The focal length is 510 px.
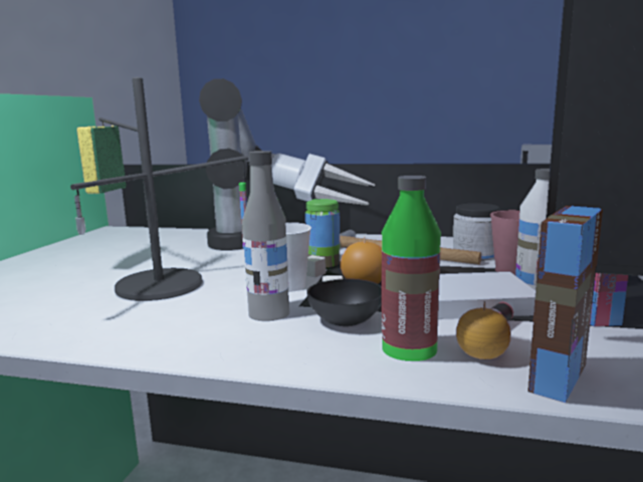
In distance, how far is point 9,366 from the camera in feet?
2.060

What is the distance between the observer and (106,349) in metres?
0.631

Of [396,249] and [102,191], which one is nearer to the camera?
[396,249]

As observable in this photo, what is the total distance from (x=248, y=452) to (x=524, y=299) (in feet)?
3.835

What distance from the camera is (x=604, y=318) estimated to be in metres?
0.657

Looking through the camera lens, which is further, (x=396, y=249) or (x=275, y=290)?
(x=275, y=290)

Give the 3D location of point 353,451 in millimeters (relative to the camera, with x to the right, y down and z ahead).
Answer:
(93, 616, 1485)

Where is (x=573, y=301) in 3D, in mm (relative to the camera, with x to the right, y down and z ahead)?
(231, 56, 466)

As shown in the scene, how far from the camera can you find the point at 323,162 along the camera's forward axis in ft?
3.857

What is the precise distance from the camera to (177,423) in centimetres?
161.8

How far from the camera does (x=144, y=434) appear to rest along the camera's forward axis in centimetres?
170.2

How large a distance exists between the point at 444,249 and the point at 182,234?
646 mm

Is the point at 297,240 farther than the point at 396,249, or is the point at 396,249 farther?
the point at 297,240

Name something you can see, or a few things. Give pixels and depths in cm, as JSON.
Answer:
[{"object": "jar", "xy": [474, 229], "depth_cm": 94.7}, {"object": "bottle", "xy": [265, 245], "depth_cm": 67.9}]

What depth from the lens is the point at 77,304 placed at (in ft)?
2.589

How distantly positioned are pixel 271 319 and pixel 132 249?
54.8cm

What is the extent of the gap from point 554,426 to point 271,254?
0.385 meters

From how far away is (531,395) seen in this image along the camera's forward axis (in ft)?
1.661
